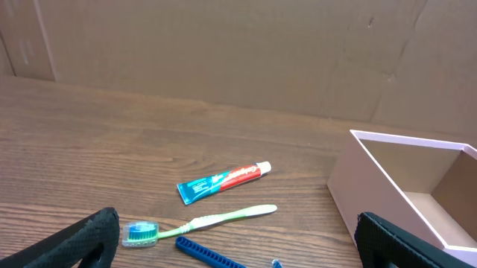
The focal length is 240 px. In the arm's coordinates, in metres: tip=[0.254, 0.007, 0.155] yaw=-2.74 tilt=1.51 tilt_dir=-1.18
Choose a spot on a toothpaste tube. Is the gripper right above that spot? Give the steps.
Toothpaste tube: pixel (196, 189)
Going straight down, the gripper lands: below the picture
Error right in the picture: about -0.035 m
Error up in the picture: about 0.182 m
Picture right, in the arm's axes = (cos(yaw), sin(yaw)) = (cos(-2.74), sin(-2.74)) = (-0.920, -0.391)
Picture up, in the arm's axes = (-sin(yaw), cos(yaw)) = (0.391, -0.920)
Move = error right * picture right + error up * picture up = -0.035 * (-0.920, -0.391) + 0.182 * (0.391, -0.920) = (0.103, -0.154) m
Target = tip + move = (0.254, 0.007) + (0.103, -0.154) = (0.357, -0.147) m
Distance to move = sqrt(0.103^2 + (-0.154)^2) = 0.185 m
Lined up (within 0.02 m)? 0.185 >= 0.02, so no
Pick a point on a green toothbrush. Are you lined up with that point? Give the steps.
Green toothbrush: pixel (141, 234)
Going straight down, the gripper lands: below the picture
Error right in the picture: about -0.078 m
Error up in the picture: about 0.098 m
Picture right, in the arm's axes = (cos(yaw), sin(yaw)) = (cos(-2.74), sin(-2.74)) = (-0.920, -0.391)
Picture up, in the arm's axes = (-sin(yaw), cos(yaw)) = (0.391, -0.920)
Move = error right * picture right + error up * picture up = -0.078 * (-0.920, -0.391) + 0.098 * (0.391, -0.920) = (0.110, -0.060) m
Target = tip + move = (0.254, 0.007) + (0.110, -0.060) = (0.364, -0.053) m
Distance to move = sqrt(0.110^2 + (-0.060)^2) = 0.125 m
Lined up (within 0.02 m)? 0.125 >= 0.02, so no
